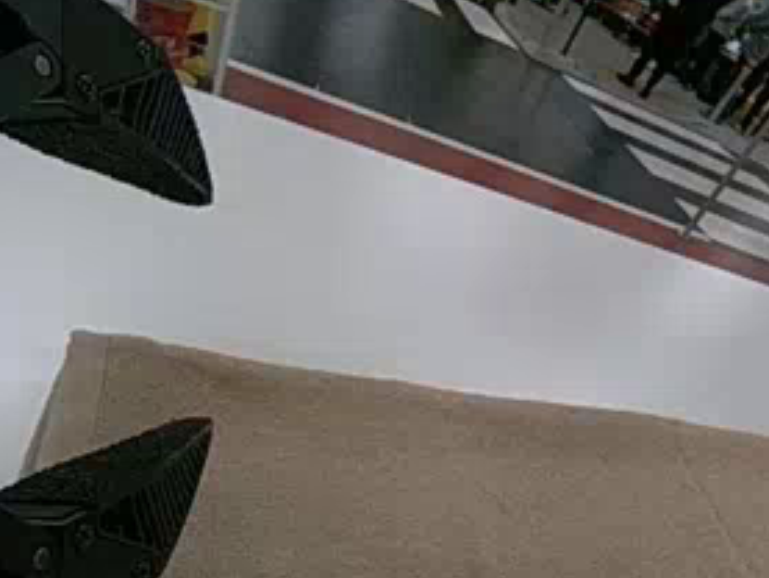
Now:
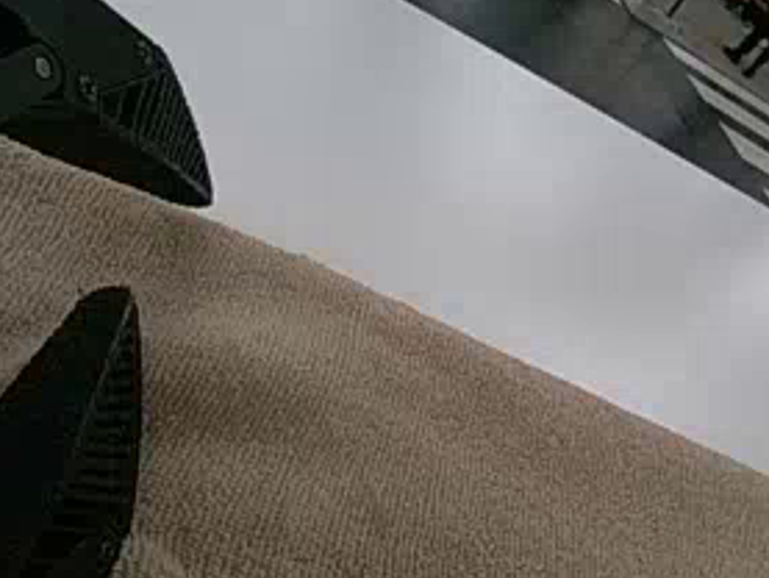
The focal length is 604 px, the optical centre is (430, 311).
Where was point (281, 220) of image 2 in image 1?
[364, 337]
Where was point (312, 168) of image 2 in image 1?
[368, 300]
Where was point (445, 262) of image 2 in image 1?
[454, 342]
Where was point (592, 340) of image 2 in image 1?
[546, 372]
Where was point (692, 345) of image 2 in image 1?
[607, 363]
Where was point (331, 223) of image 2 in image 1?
[389, 332]
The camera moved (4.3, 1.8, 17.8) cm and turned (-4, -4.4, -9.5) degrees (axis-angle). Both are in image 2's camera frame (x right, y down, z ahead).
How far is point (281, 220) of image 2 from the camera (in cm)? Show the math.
Match in image 1: (364, 337)
Lens distortion: small
Corrected for the turn = (364, 337) rotated by (4, 4.4, 9.5) degrees = (411, 288)
Parallax in x = 411 - 281 = 130 px
Pixels from centre = 411 - 430 = -19 px
Depth = (focal length × move right - pixels from centre × move ahead) / parallax = (604 × 4.3 - (-19) × 17.8) / 130 = (2597.2 - (-338.2)) / 130 = 2935.4 / 130 = 22.6 cm
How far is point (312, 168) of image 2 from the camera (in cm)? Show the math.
Match in image 1: (368, 300)
Lens distortion: small
Corrected for the turn = (368, 300) rotated by (4, 4.4, 9.5) degrees = (420, 252)
Parallax in x = 420 - 312 = 108 px
Pixels from centre = 420 - 430 = -10 px
Depth = (focal length × move right - pixels from centre × move ahead) / parallax = (604 × 4.3 - (-10) × 17.8) / 108 = (2597.2 - (-178)) / 108 = 2775.2 / 108 = 25.7 cm
